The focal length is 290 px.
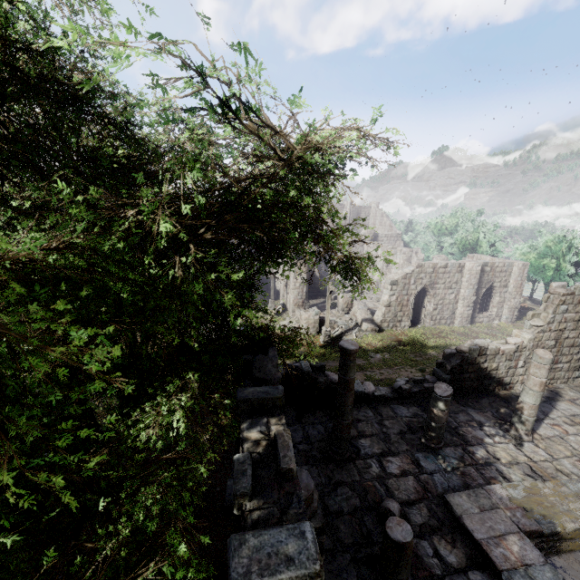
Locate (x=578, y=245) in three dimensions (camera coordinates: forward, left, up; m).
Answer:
(28.48, -28.35, 4.41)

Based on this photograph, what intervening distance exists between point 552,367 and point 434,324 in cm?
1265

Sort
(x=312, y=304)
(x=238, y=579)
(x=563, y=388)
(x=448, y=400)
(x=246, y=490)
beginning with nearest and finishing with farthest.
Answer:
1. (x=238, y=579)
2. (x=246, y=490)
3. (x=448, y=400)
4. (x=563, y=388)
5. (x=312, y=304)

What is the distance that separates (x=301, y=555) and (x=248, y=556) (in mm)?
463

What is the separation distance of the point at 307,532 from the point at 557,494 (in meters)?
9.71

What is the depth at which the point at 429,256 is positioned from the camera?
45875 millimetres

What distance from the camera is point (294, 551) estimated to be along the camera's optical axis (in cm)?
258

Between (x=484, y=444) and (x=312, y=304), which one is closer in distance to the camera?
(x=484, y=444)

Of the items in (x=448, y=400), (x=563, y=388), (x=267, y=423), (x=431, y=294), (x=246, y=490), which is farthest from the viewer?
(x=431, y=294)

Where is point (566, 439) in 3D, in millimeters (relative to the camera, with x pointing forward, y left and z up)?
(10562, -10084, -5463)

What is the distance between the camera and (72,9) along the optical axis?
191 inches

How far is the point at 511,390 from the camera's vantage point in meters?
13.4

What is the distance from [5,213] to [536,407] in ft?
48.2

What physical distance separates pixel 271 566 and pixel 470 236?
41136 mm

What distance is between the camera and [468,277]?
25.1 meters

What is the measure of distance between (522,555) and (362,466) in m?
4.02

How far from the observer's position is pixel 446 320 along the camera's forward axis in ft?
86.2

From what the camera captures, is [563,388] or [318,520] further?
[563,388]

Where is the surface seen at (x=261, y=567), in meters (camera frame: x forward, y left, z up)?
(2.47, 0.24, -2.37)

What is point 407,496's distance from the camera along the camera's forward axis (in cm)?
831

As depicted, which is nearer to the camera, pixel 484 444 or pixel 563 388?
pixel 484 444

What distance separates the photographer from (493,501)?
7832 millimetres

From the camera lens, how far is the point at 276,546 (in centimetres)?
262
